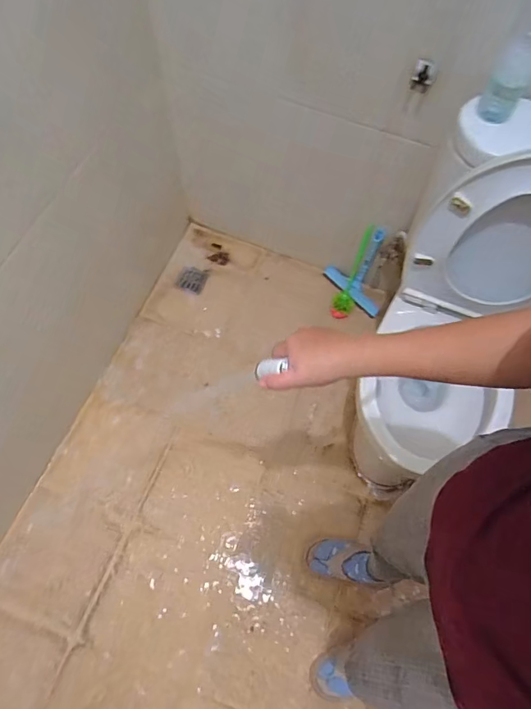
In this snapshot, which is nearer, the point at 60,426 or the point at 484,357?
the point at 484,357

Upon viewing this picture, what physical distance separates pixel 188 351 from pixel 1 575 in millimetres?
765

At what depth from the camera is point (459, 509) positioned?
42.8cm

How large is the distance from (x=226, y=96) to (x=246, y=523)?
1.125 m

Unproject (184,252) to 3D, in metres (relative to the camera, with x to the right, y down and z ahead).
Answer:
(-0.270, -0.343, 1.549)

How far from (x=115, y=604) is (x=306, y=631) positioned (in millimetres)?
489

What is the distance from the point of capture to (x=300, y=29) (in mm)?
995

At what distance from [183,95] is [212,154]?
17.2 centimetres

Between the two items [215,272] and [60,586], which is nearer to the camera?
[60,586]

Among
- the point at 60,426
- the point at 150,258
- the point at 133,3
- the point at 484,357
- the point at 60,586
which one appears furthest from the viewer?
the point at 150,258

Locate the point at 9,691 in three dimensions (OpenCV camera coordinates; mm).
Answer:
(-601, 793, 1055)

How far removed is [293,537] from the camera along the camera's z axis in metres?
1.224

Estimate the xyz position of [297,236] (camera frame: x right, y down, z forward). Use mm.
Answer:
(113, -403, 1552)

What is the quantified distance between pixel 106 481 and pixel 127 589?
291 millimetres

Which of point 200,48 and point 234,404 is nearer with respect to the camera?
point 200,48

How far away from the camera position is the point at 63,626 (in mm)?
1118

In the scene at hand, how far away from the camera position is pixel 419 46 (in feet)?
2.808

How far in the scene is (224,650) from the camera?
1.098 meters

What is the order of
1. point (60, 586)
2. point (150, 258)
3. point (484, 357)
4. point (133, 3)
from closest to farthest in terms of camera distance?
point (484, 357)
point (133, 3)
point (60, 586)
point (150, 258)

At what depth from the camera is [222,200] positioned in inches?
58.12

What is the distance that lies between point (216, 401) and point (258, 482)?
0.911 feet

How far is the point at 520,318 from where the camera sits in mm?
424

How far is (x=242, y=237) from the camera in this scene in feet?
5.256
